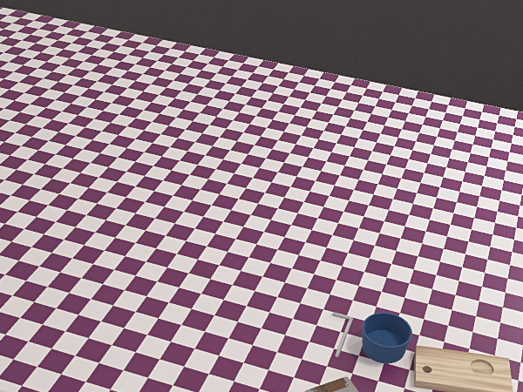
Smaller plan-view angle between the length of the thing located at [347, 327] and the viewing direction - 17 deg
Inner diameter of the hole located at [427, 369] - 1.0 cm
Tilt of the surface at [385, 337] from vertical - 90 deg
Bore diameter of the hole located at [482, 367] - 2.6 cm
